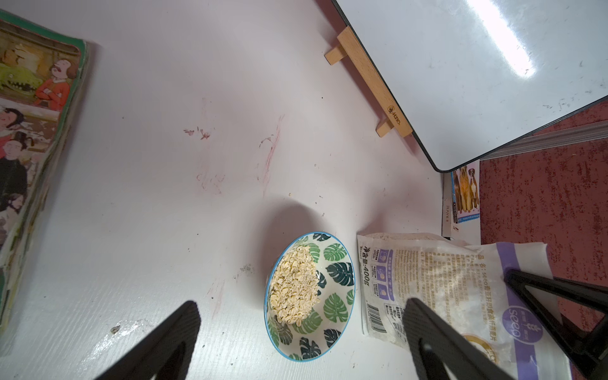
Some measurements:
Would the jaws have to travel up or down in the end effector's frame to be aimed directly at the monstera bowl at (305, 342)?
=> down
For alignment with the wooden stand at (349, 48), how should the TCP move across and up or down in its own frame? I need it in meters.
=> right by 0.070 meters and up by 0.119 meters
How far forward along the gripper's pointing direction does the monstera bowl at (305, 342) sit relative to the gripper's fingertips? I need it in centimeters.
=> 7.4 centimeters
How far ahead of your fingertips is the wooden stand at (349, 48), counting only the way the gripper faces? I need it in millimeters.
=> 303 millimeters
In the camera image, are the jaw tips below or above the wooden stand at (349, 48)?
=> below
